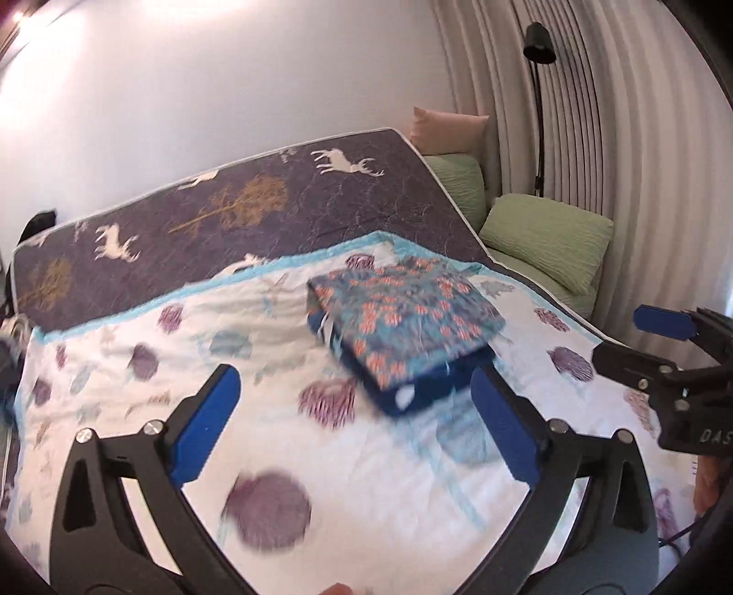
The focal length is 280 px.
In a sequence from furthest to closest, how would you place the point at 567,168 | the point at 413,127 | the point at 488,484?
the point at 413,127 > the point at 567,168 > the point at 488,484

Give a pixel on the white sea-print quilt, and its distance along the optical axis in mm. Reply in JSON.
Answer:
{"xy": [275, 412], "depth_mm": 325}

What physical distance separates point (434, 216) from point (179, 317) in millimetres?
854

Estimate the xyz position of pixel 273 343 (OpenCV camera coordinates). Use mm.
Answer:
(-160, 102, 528)

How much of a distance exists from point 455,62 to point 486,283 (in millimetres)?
1209

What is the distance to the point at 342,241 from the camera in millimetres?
828

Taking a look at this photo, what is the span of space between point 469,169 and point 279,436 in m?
1.304

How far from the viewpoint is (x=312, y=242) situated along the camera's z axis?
2.709 ft

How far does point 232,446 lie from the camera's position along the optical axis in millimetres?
279

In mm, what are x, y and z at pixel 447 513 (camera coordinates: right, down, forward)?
(82, 198, 182)

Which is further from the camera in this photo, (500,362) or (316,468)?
(500,362)

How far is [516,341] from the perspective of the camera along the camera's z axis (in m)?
0.413

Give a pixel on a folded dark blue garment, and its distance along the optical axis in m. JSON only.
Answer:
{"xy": [412, 388], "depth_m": 0.296}

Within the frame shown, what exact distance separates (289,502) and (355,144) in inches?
44.98

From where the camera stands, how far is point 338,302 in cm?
34.1

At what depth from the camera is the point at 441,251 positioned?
0.876 metres

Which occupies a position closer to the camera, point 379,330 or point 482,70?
point 379,330

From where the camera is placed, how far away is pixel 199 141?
0.885 metres

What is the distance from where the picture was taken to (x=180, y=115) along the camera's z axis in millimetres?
798

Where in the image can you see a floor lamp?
(540, 50)
